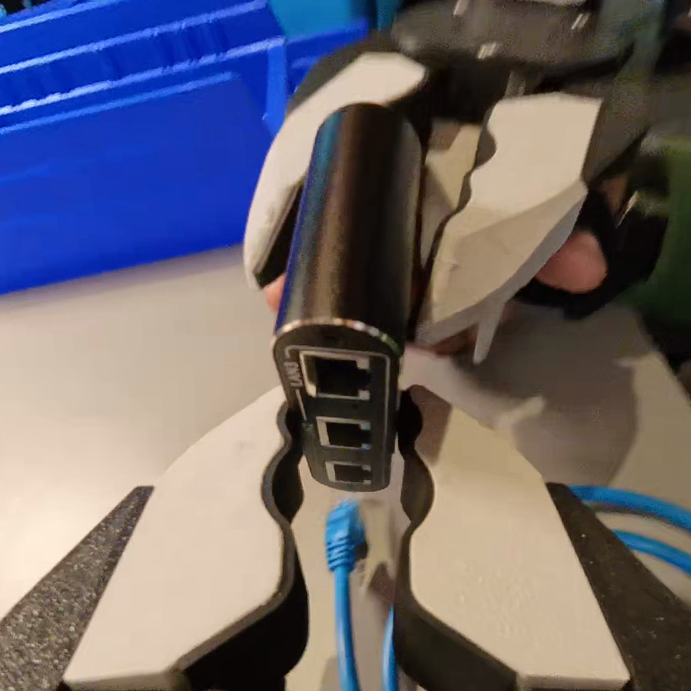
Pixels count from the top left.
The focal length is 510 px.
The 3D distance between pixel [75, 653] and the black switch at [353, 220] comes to 7.6 cm.
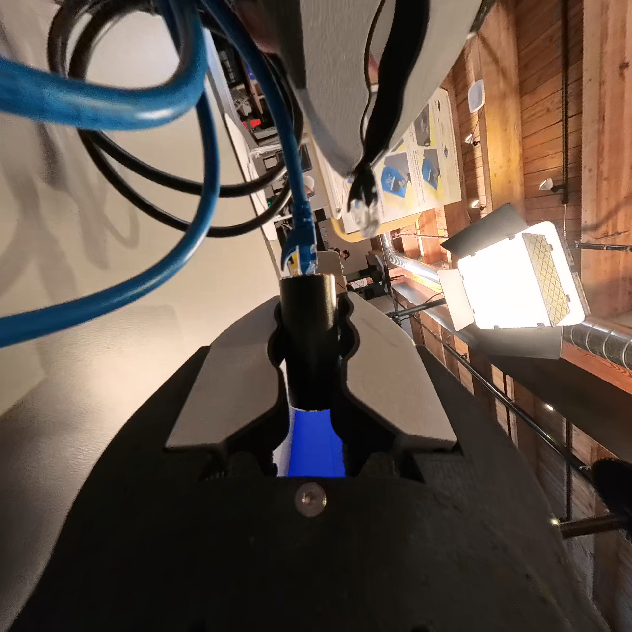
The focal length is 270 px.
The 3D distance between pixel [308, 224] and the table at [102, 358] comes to 10.2 cm.
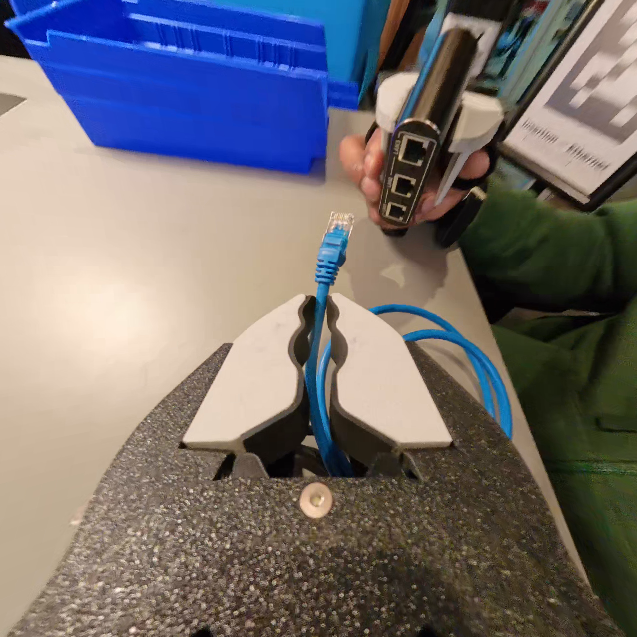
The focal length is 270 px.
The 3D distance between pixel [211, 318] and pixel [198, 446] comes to 17.1 cm.
